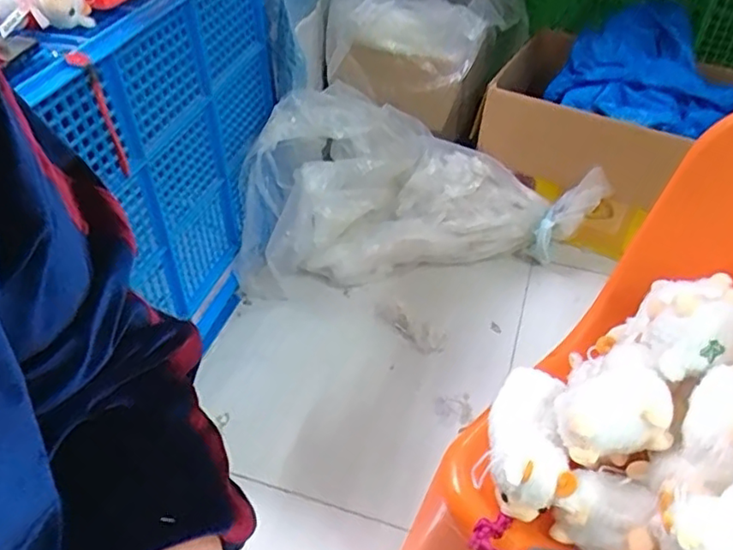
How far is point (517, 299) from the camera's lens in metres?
1.104

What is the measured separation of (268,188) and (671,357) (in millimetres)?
722

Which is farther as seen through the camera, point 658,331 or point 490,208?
point 490,208

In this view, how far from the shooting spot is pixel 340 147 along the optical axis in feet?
3.591

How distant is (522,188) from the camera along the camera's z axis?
107.0cm

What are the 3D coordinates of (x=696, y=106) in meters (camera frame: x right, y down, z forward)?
(0.574, -0.293, 1.059)

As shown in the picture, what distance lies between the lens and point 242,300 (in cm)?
109.6

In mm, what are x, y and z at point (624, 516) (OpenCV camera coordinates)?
(193, 180, 456)

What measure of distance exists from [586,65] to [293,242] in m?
0.653

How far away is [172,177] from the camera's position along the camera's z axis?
0.862 meters

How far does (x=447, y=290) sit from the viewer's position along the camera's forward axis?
112.1cm

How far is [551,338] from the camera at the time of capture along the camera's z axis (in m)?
1.079

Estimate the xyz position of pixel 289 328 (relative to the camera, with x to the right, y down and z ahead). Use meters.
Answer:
(-0.136, 0.094, 1.082)

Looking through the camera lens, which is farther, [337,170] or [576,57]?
[576,57]

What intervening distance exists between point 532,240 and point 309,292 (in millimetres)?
423

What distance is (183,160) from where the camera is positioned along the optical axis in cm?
87.2

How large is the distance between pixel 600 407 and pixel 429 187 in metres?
0.666

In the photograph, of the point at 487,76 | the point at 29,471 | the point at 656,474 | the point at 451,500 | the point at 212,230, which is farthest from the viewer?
the point at 487,76

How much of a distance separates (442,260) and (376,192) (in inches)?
6.67

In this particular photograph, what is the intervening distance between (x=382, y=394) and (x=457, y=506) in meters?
0.485

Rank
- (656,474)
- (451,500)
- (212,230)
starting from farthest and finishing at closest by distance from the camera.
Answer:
(212,230) → (451,500) → (656,474)

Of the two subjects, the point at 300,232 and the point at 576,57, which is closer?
the point at 300,232

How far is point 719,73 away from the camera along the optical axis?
1.216 meters
